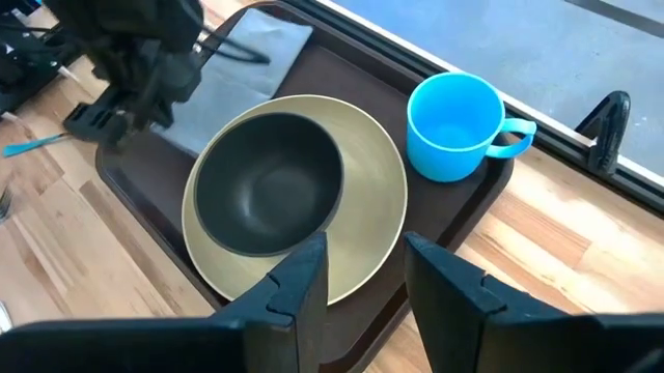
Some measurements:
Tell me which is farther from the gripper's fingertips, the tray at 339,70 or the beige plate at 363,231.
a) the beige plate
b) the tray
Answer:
b) the tray
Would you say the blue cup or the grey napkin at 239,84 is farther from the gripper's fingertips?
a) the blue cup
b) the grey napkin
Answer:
b) the grey napkin
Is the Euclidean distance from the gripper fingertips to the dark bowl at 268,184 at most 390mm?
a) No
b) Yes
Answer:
b) Yes
